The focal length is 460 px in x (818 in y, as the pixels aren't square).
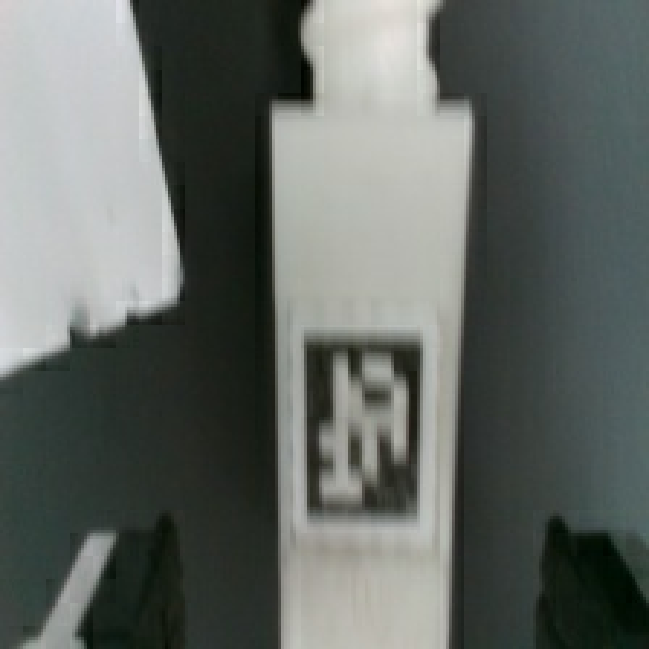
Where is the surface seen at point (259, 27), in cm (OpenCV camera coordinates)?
(-1.5, -3.5, 9.7)

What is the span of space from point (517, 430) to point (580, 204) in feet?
0.104

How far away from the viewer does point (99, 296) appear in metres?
0.108

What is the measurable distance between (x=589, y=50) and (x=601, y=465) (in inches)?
2.09

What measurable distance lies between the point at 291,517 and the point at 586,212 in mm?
73

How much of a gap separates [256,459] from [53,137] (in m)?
0.061

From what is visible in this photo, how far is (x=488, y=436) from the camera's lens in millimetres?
108

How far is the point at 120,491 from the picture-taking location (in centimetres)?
11.5

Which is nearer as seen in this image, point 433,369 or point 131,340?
point 433,369

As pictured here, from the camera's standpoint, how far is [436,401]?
77 millimetres

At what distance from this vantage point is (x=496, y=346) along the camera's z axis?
105 millimetres

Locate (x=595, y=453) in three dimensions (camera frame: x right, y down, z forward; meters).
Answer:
(0.062, 0.018, 0.108)

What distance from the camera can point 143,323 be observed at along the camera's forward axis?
0.356ft

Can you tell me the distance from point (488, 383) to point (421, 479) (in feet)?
0.116

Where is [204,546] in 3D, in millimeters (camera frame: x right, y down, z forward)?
(-32, 32, 116)

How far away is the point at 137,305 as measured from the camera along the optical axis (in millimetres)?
108

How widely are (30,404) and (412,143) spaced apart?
100mm

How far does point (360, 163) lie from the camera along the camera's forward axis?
72 mm

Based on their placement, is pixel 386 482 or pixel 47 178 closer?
pixel 386 482

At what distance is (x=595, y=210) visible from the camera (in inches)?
3.92

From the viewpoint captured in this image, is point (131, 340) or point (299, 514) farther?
point (131, 340)
